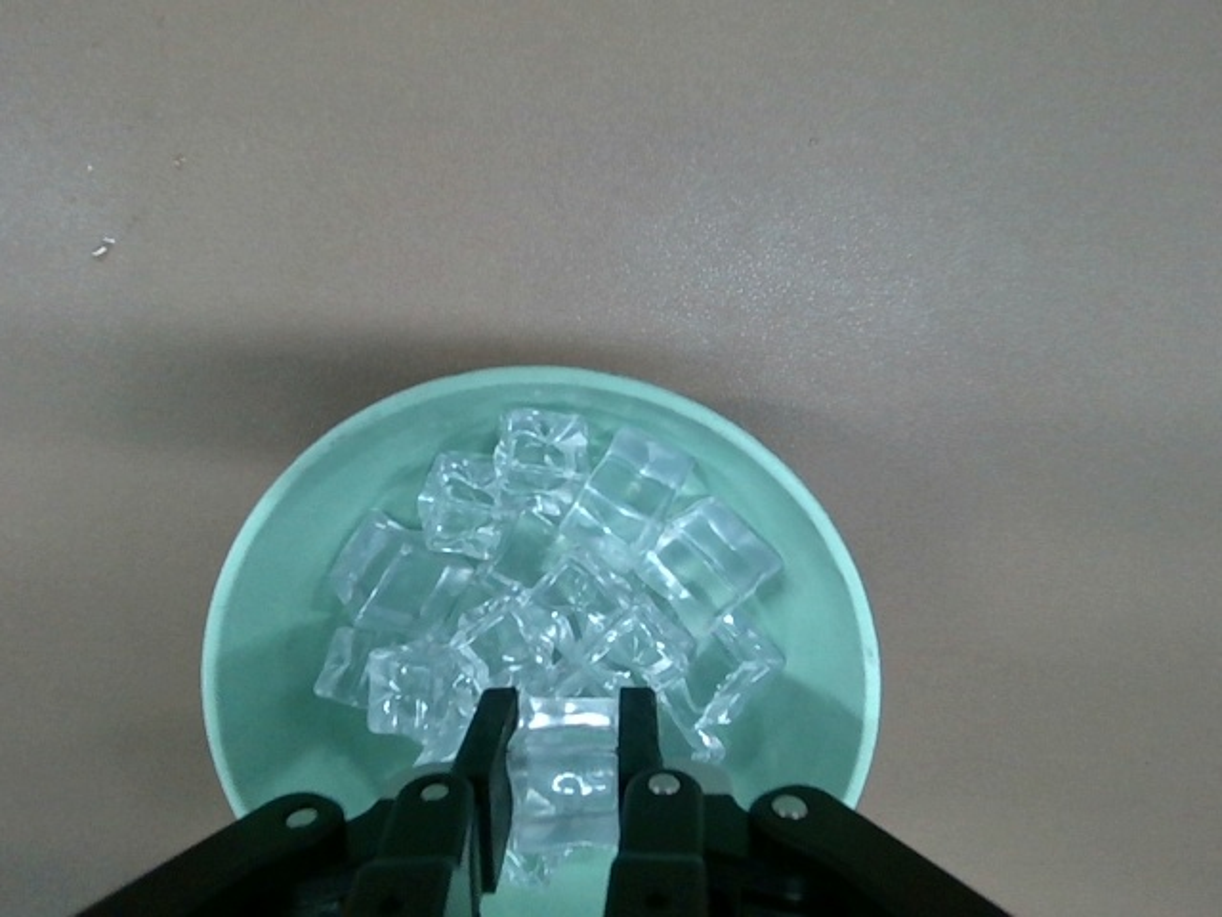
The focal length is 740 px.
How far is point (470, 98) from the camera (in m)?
0.176
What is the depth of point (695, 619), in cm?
16.9
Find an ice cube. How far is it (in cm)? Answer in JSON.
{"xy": [625, 497], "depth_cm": 16.3}
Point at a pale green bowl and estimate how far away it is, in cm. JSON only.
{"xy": [277, 740], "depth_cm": 16.0}
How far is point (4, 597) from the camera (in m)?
0.197
